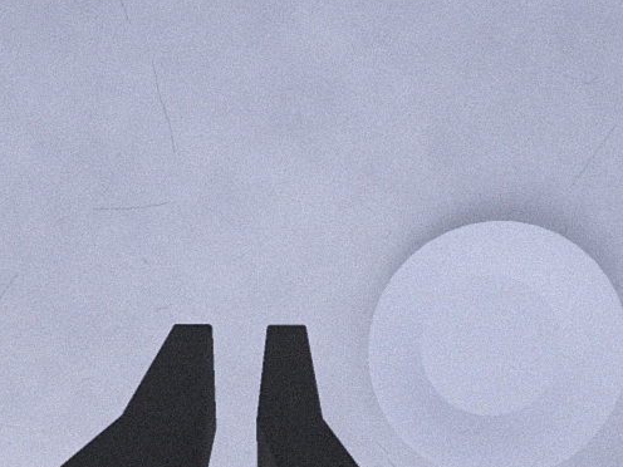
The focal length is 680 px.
The depth of the plate at 498,349 is 42.4 cm.
The depth of the surface at 39,82 is 41.2 cm.
The depth of the surface at 549,107 is 42.1 cm.
